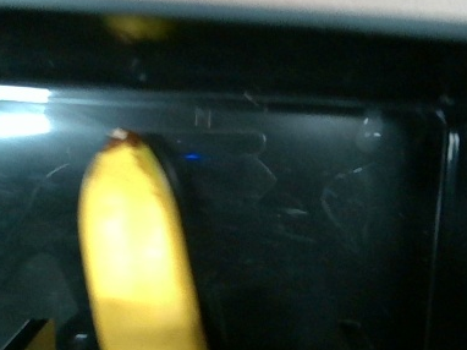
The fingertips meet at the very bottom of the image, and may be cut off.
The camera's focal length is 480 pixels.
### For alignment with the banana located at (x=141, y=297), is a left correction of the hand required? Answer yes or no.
Yes

